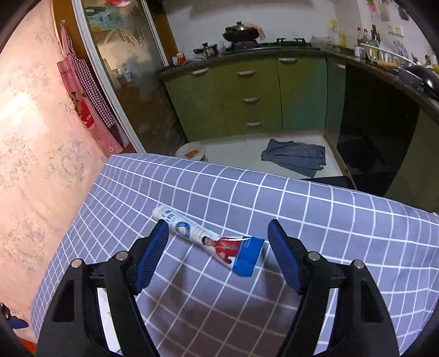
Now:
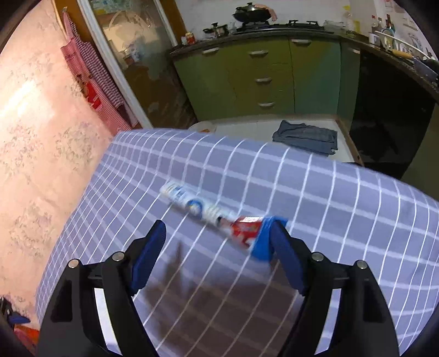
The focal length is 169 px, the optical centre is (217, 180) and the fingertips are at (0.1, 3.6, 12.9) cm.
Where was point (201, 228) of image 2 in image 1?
[189, 247]
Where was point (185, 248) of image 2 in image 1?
[175, 264]
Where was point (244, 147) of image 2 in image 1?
[226, 174]
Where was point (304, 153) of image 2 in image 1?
[281, 177]
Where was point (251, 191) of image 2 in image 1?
[232, 215]
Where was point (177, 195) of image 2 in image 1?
[168, 217]
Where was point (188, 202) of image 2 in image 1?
[177, 223]
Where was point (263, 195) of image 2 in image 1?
[243, 219]
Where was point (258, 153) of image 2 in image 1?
[239, 180]
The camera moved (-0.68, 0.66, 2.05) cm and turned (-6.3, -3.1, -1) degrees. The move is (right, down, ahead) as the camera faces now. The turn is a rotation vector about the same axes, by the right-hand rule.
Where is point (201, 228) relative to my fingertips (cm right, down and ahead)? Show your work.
In image 1: (189, 247)
Lens distortion: small
Corrected for the turn = (189, 247) rotated by (6.3, 3.1, 1) degrees = (198, 226)
Disparity in x = 198 - 201 = -3 px, too small to triangulate
Estimated depth ≈ 16.1 cm
Right of the camera ≈ -1.5 cm
Down from the camera ≈ 4.8 cm
From the fingertips = (right, down, depth) - fingertips = (-1.5, 4.8, 16.1) - (0.1, 3.6, 12.9) = (-1.6, 1.2, 3.2) cm
Between the fingers? no
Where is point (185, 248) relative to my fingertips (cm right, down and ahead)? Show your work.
In image 1: (175, 264)
Lens distortion: too large to triangulate
Estimated depth ≈ 15.2 cm
Right of the camera ≈ -3.1 cm
Down from the camera ≈ 6.6 cm
From the fingertips = (right, down, depth) - fingertips = (-3.1, 6.6, 15.2) - (0.1, 3.6, 12.9) = (-3.2, 3.0, 2.3) cm
Between the fingers? no
